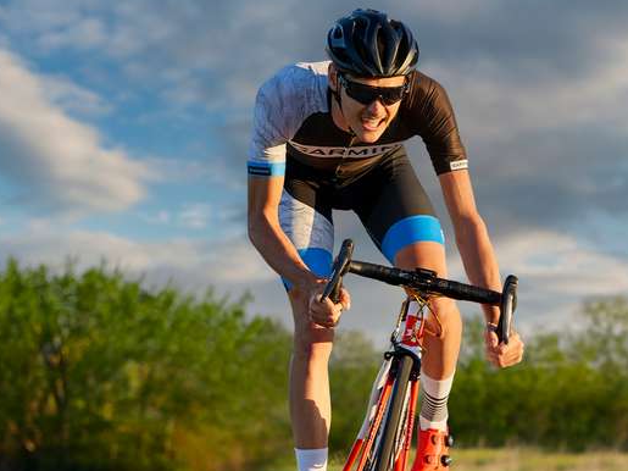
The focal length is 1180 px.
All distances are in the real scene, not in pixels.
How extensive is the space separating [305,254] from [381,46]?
1183mm

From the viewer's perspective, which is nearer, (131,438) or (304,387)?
(304,387)

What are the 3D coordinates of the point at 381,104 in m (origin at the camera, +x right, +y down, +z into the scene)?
(0.31, -0.60, 5.37)

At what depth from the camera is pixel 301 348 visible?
5.82 metres

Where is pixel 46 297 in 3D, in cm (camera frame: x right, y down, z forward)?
(-1354, 311, 6010)

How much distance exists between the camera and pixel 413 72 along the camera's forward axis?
5.52m

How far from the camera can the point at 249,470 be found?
193ft

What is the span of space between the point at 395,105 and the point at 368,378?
69.9 metres

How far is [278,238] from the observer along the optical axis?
18.0 feet

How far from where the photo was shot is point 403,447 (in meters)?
5.57

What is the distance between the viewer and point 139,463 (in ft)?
182

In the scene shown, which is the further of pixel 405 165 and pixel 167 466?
pixel 167 466

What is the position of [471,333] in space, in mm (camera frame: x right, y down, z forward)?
(9767, 6073, 73374)

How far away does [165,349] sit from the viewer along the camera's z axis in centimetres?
5619

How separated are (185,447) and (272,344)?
751cm

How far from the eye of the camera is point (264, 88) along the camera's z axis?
224 inches

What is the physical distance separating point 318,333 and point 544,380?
75.3m

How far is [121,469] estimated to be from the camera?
55.8 metres

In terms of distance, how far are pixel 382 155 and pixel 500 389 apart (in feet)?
248

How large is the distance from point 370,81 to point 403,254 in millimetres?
979

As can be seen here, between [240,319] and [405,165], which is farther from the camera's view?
[240,319]
